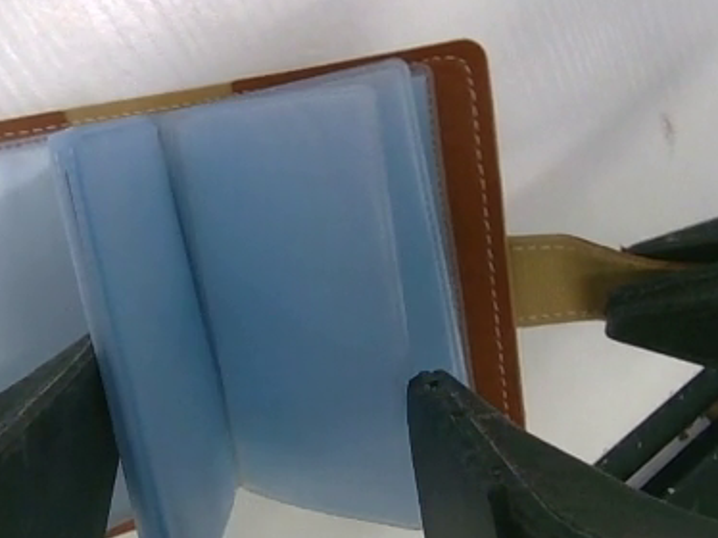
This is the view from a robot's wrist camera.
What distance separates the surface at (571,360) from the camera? It's roughly 25.0cm from the lens.
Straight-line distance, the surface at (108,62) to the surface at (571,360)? 16.8cm
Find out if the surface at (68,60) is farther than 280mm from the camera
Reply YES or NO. NO
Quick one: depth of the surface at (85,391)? Somewhere near 12.1cm.
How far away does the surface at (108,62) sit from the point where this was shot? Maybe 17.2cm.
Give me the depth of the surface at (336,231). 14.7cm.
